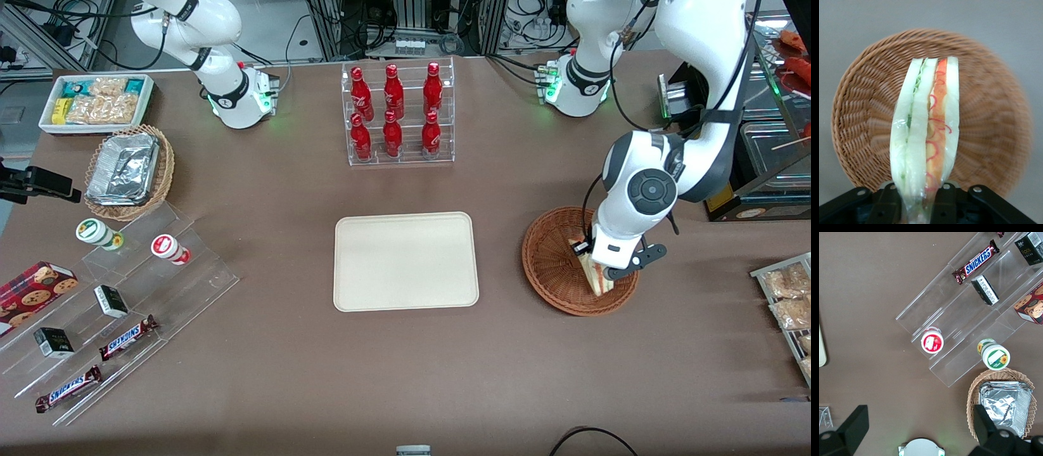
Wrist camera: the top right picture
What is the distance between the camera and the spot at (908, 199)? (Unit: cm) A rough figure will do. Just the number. 10
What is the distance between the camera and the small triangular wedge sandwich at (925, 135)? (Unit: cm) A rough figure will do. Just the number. 13
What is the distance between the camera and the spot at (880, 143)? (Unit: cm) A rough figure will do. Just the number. 32
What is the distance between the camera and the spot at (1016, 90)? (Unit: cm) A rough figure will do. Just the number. 22
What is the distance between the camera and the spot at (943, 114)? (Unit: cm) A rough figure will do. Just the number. 14
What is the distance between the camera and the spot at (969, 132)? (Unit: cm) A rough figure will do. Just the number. 29
